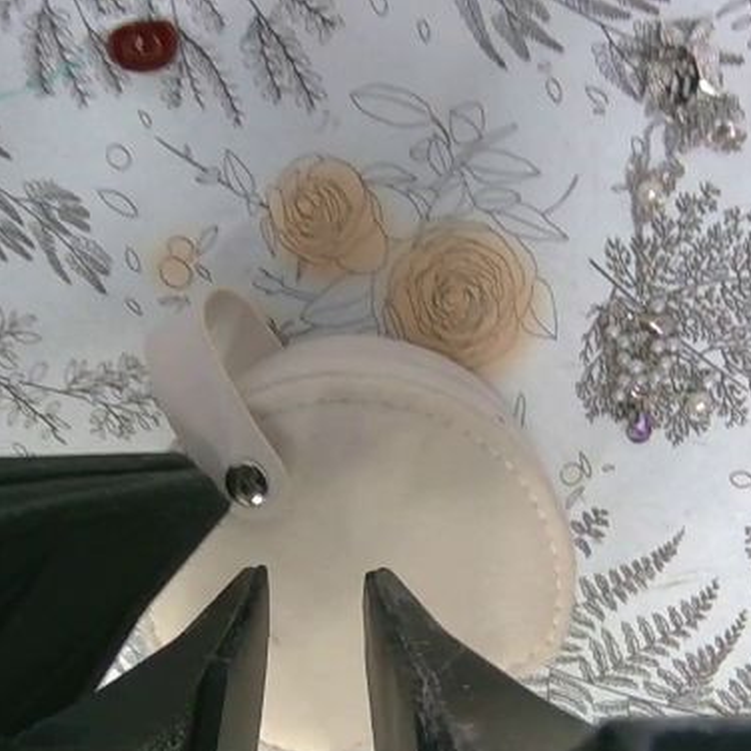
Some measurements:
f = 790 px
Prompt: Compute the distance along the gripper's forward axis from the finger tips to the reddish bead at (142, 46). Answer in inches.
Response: 4.8in

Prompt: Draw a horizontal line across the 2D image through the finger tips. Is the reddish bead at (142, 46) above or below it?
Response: above

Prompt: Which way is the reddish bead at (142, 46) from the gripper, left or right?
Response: left

